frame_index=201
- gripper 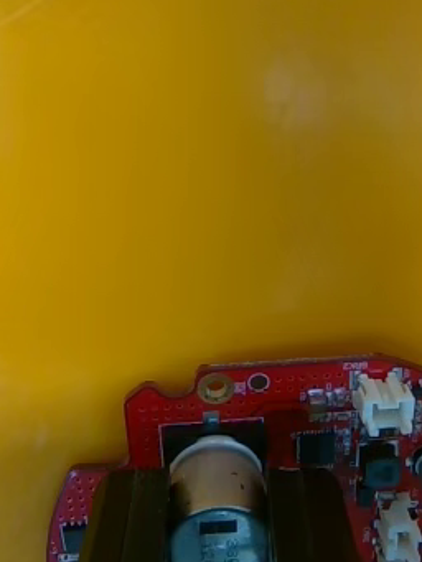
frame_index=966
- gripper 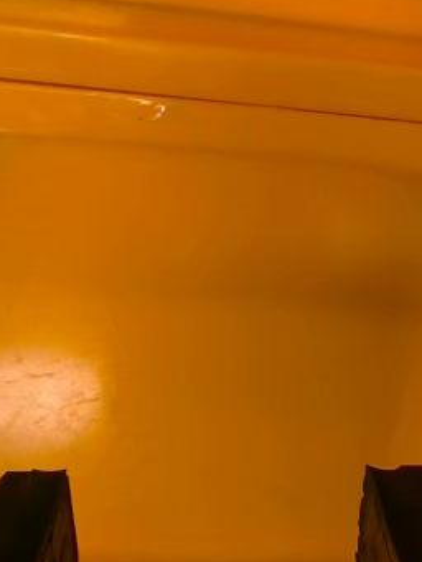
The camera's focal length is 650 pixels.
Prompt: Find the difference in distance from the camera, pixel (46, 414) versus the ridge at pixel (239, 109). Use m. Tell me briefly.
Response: Around 0.12m, I think.

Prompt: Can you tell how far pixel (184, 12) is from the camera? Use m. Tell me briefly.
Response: Estimated at 0.22m.

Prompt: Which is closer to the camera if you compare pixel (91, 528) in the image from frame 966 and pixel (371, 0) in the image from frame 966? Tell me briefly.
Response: Pixel (371, 0) in the image from frame 966, I think.

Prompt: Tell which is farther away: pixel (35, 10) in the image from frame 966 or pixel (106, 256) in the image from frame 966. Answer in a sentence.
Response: Pixel (106, 256) in the image from frame 966 is more distant.

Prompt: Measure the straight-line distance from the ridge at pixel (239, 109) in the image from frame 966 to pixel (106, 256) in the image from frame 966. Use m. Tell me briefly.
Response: 0.11m

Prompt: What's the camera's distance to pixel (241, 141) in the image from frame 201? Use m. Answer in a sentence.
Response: Pixel (241, 141) in the image from frame 201 sits about 0.09m away.

